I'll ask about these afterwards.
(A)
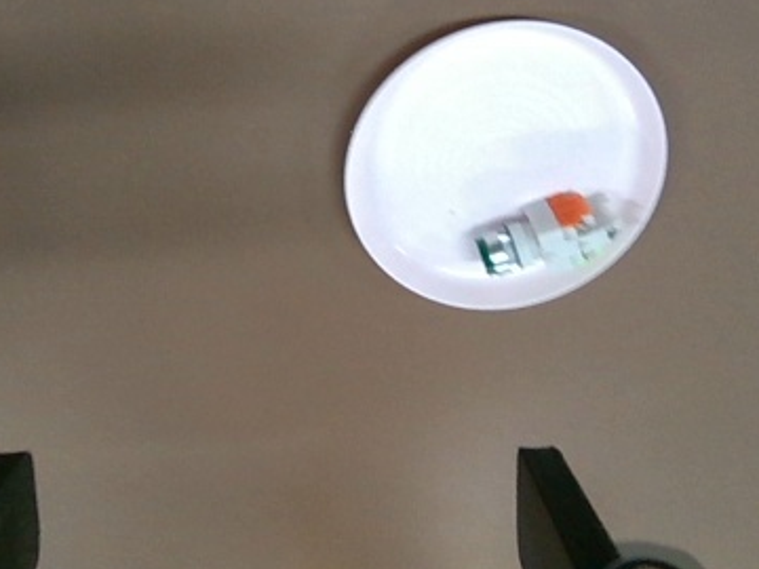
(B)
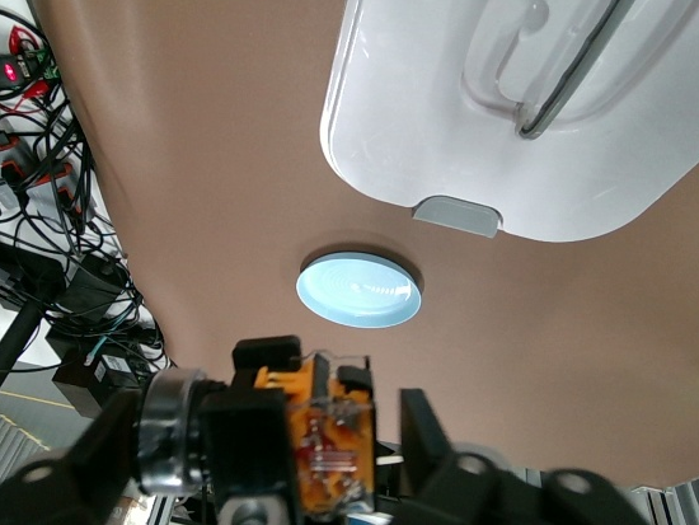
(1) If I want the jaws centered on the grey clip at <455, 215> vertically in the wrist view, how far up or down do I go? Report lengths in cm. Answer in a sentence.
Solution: In the tool frame, the up-or-down offset from the tool line to the grey clip at <455, 215> is 4.2 cm up.
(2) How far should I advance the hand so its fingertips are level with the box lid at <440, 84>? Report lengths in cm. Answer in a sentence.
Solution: Ignoring sideways offset, the box lid at <440, 84> is ahead of the fingertips along the gripper's pointing direction by 14.7 cm.
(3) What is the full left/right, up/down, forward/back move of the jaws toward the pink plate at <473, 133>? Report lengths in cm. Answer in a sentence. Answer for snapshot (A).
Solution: The arm brings its fingertips to the pink plate at <473, 133> by translating the gripper 9.6 cm to the right, 4.3 cm up and 31.3 cm forward.
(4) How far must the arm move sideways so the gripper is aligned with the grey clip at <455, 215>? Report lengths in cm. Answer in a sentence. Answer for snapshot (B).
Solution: The off-center distance of the grey clip at <455, 215> from the gripper centerline is 12.9 cm to the right.
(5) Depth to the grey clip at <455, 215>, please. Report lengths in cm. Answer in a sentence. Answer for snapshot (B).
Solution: Looking through the camera, the grey clip at <455, 215> is about 37.2 cm away.
